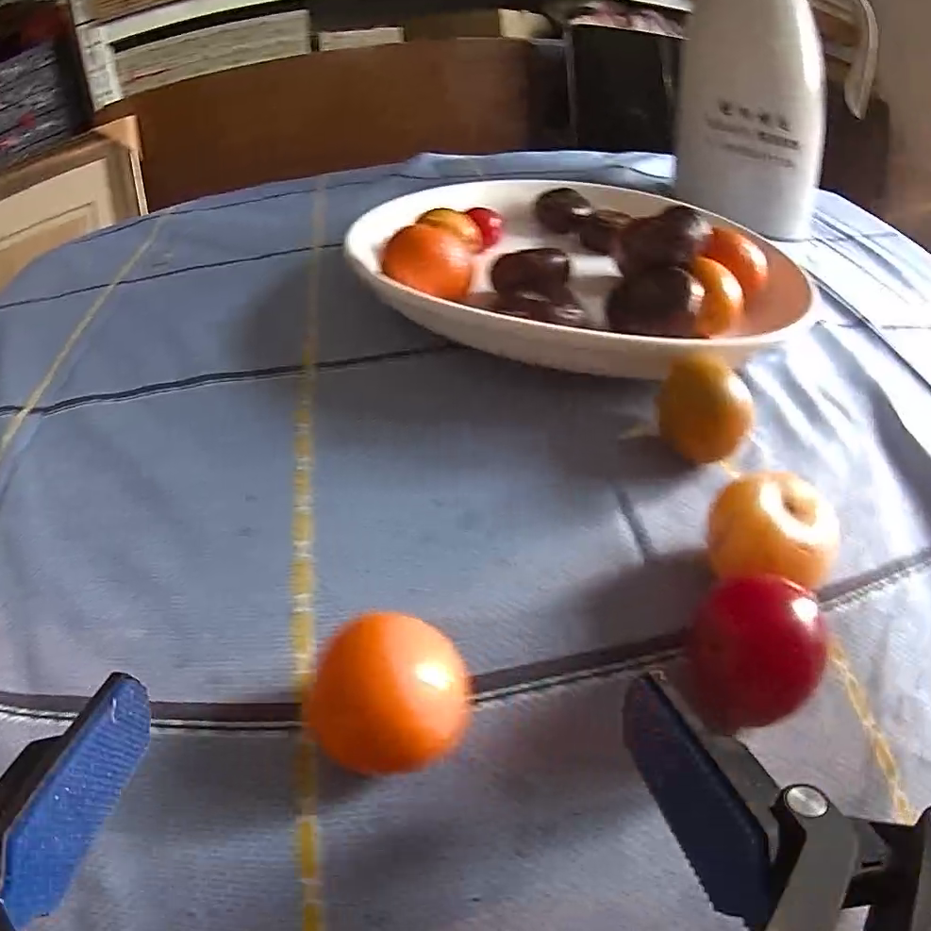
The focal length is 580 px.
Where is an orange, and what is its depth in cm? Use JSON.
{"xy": [390, 690], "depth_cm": 11.2}
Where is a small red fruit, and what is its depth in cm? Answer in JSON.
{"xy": [756, 648], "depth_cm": 11.1}
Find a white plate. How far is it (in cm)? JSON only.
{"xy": [777, 312], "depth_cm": 23.5}
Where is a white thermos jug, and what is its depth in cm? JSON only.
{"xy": [751, 120], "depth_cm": 31.1}
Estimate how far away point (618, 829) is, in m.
0.113
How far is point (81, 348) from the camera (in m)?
0.308
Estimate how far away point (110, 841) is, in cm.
12.0
